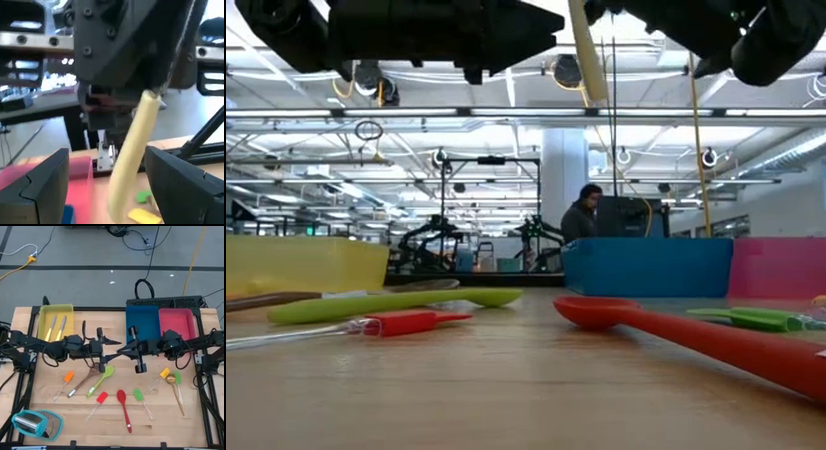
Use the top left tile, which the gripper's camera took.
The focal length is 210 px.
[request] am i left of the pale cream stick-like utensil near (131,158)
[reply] yes
